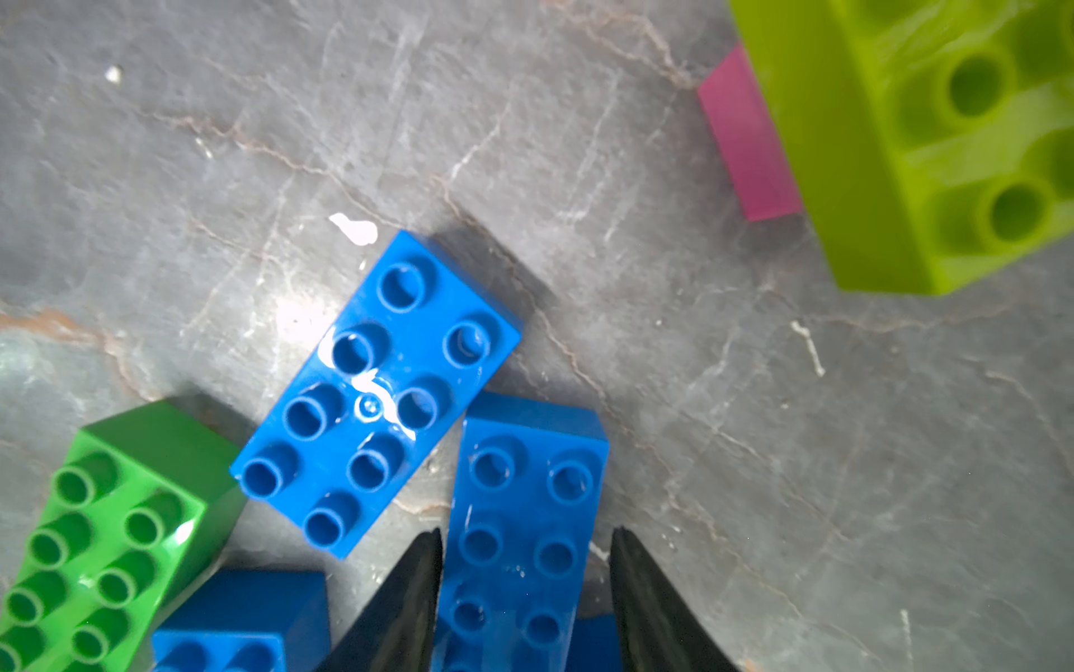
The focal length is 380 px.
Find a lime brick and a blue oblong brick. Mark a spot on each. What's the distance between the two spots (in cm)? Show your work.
Lime brick: pixel (929, 146), depth ≈ 5.2 cm
Blue oblong brick: pixel (528, 494), depth ≈ 8.2 cm
Offset in the image plane ≈ 7.9 cm
Depth offset = 8.2 - 5.2 = 3.0 cm
Straight-line distance = sqrt(offset in the image plane^2 + depth offset^2) = sqrt(7.9^2 + 3.0^2) = 8.5 cm
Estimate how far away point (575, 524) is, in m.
0.083
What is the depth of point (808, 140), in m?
0.065
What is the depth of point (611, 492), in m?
0.101
